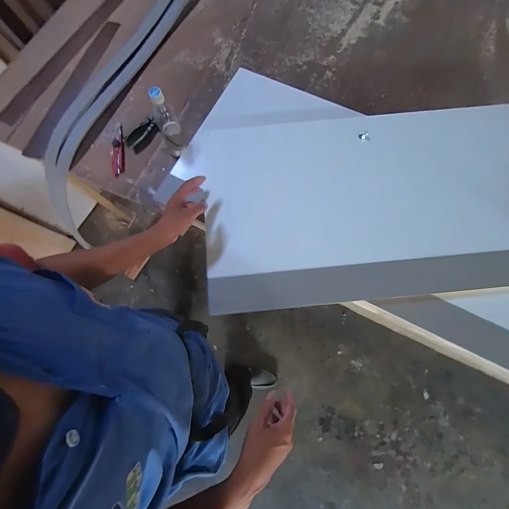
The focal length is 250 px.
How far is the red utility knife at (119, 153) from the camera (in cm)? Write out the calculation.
Opposite edges: (118, 123), (118, 177)
Real size across the line of sight ≈ 16.2 cm
Apparent size = 177 - 123 = 54 px
Depth = focal length * real size / apparent size = 250 * 16.2 / 54 = 75.0 cm
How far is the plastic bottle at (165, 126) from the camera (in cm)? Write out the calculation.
Opposite edges: (150, 88), (182, 152)
Real size across the line of sight ≈ 18.7 cm
Apparent size = sqrt((182 - 150)^2 + (152 - 88)^2) = 72 px
Depth = focal length * real size / apparent size = 250 * 18.7 / 72 = 64.9 cm
